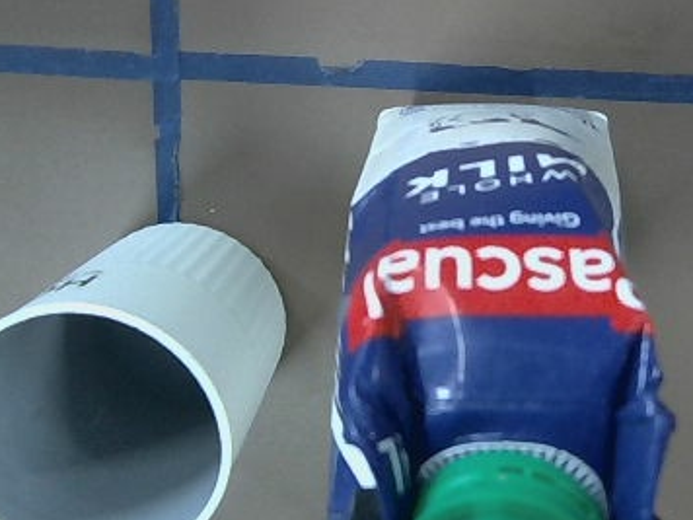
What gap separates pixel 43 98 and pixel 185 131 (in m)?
0.052

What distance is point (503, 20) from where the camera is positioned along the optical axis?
0.302 m

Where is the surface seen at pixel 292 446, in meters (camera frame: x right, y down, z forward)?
(-0.021, 0.074, 0.367)

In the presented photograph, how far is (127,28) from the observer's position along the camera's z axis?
1.055 feet

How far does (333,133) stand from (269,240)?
48mm

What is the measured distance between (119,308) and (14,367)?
58 millimetres

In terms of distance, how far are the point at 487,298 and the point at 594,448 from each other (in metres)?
0.027

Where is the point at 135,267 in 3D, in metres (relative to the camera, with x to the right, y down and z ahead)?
(-0.065, 0.002, 0.289)

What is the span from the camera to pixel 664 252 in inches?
12.58

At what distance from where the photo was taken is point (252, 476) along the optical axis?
0.373 metres

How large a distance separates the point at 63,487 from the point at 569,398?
8.39 inches

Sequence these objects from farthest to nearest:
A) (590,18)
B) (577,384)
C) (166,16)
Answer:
(166,16) > (590,18) > (577,384)

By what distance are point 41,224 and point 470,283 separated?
247mm

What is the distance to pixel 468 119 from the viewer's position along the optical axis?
0.711ft

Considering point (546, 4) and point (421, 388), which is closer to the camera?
point (421, 388)

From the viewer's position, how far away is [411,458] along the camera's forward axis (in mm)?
137

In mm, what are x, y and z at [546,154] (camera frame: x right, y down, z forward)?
(40, -21, 178)

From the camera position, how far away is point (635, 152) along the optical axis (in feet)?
1.017

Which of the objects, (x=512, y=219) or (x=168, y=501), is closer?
(x=512, y=219)

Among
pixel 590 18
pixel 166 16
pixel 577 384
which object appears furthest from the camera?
pixel 166 16

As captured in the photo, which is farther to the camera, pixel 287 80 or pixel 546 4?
pixel 287 80

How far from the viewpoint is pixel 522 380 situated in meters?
0.134

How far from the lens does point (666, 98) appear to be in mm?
303
